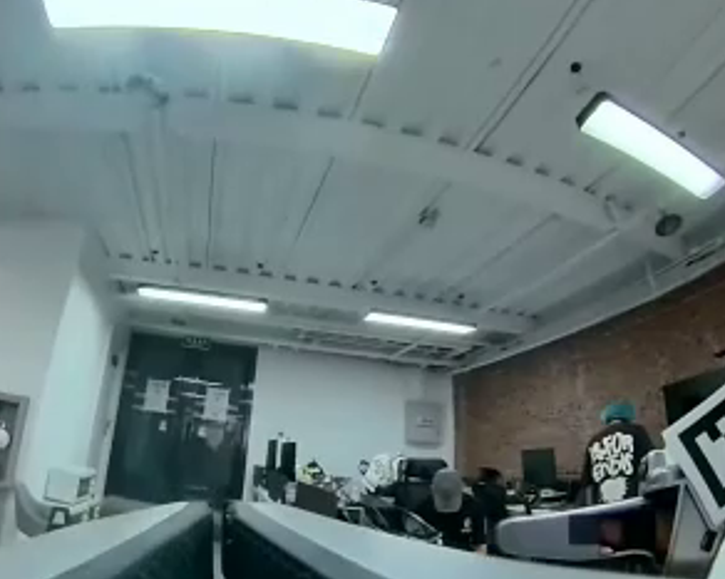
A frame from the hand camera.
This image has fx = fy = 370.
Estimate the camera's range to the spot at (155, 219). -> 312.8 centimetres.
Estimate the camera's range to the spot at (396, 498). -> 341.0 centimetres.
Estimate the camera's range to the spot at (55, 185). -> 242.8 centimetres.
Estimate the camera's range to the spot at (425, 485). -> 325.9 centimetres.
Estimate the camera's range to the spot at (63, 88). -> 169.0 centimetres.
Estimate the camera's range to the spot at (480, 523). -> 266.1 centimetres.
